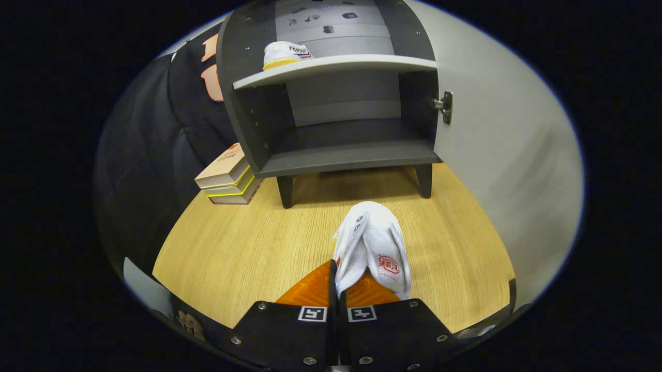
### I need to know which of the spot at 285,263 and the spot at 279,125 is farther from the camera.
the spot at 279,125

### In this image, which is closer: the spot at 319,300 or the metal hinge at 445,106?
the spot at 319,300

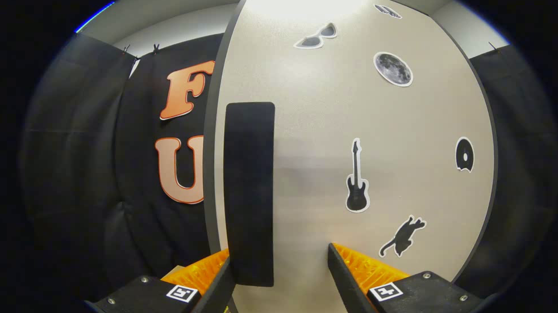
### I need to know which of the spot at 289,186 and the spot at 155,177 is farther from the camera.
the spot at 155,177

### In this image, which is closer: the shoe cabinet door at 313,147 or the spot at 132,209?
the shoe cabinet door at 313,147

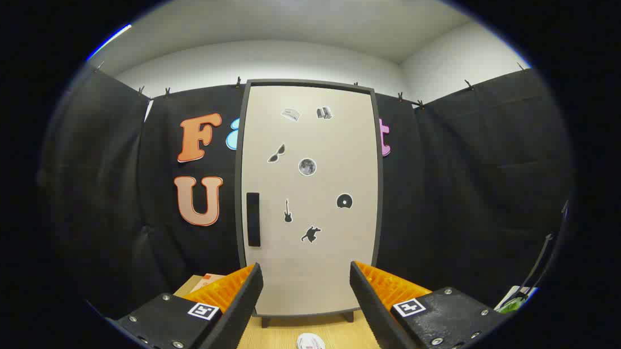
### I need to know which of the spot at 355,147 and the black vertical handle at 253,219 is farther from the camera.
the spot at 355,147

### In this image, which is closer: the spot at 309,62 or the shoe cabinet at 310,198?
the shoe cabinet at 310,198

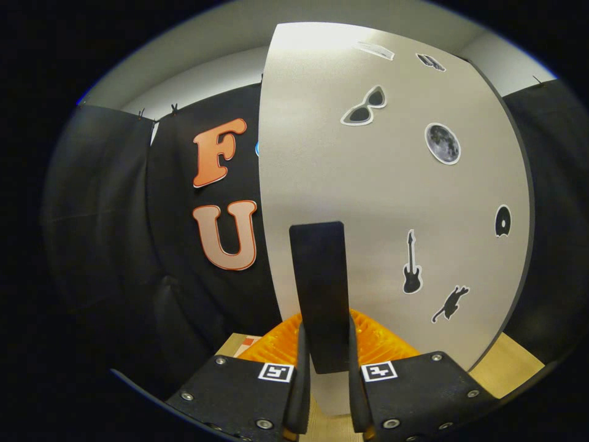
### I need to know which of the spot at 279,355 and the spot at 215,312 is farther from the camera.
the spot at 215,312

